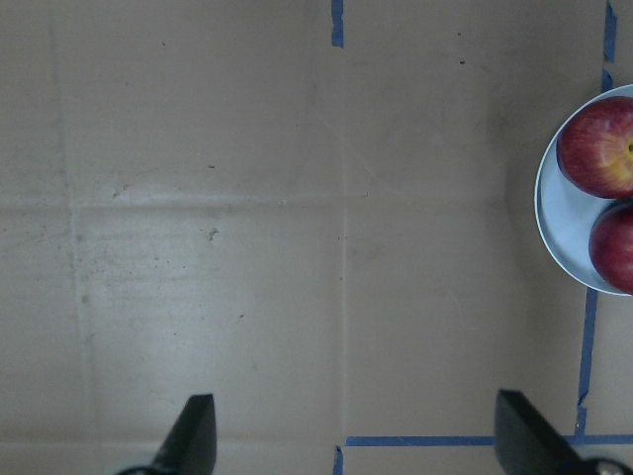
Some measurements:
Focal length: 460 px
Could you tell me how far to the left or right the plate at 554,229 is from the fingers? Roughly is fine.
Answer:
Right by 20 centimeters.
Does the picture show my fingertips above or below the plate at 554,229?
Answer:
Below.
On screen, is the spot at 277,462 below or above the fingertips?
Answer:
Below.
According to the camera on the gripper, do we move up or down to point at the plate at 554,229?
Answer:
Up.
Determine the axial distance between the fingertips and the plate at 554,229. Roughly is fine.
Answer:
Approximately 26 centimeters.
